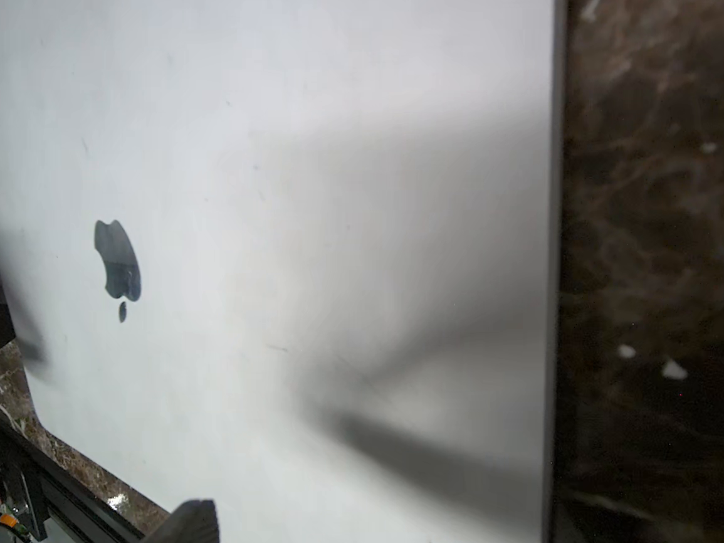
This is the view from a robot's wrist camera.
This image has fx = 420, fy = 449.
How far forward along the approach axis does the dark apple logo seen at (113, 242) sit relative to the gripper's fingertips, in inches? Round it. Leave out the unit.
3
what in-plane offset gets the end effector aligned with the dark apple logo seen at (113, 242) in the wrist cam view
I need it in inches. Round it.
left by 4, up by 1
